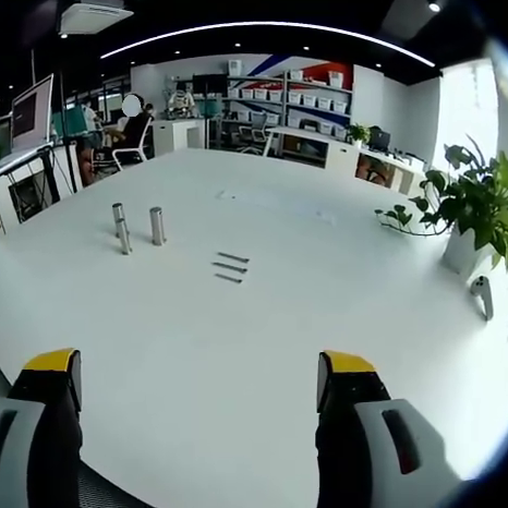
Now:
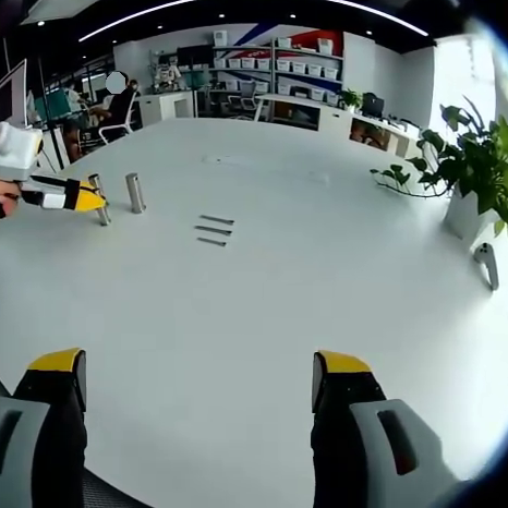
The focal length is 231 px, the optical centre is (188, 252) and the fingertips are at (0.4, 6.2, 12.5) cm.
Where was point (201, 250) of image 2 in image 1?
[218, 286]
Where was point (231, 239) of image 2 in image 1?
[246, 276]
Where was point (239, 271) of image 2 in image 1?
[253, 307]
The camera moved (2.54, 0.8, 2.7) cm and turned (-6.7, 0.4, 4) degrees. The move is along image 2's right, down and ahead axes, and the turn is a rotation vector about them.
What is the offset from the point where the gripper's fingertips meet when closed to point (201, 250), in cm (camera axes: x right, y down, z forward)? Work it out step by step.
In image 1: (218, 286)
Lens distortion: too large to triangulate
Depth by eye ≈ 29.1 cm
Right of the camera = (x − centre x) × depth / focal length = (201 − 188) × 29.1 / 231 = 1.6 cm
Down from the camera = (y − centre y) × depth / focal length = (250 − 252) × 29.1 / 231 = -0.3 cm
From the fingertips = (right, down, depth) − fingertips = (1.6, -0.3, 29.1) − (0.4, 6.2, 12.5) = (1.2, -6.5, 16.6) cm
If I closed now, would that point be between the fingertips? no
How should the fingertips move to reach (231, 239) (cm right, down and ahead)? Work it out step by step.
In image 1: (246, 276)
Lens distortion: small
With the camera's turn undone = (246, 276) rotated by (6.7, -0.4, -4) degrees = (245, 245)
Shift in x = 245 − 231 = 14 px
Pixels from centre = 245 − 188 = 57 px
Depth = (focal length × move right − pixels from centre × move ahead) / shift = (231 × 2.54 − 57 × 2.7) / 14 = (586.74 − 153.9) / 14 = 432.84 / 14 = 30.9 cm
Right of the camera ≈ 5.9 cm
Down from the camera ≈ -1.8 cm
From the fingertips = (right, down, depth) − fingertips = (5.9, -1.8, 30.9) − (0.4, 6.2, 12.5) = (5.5, -8.0, 18.4) cm
If I closed now, would that point be between the fingertips? no
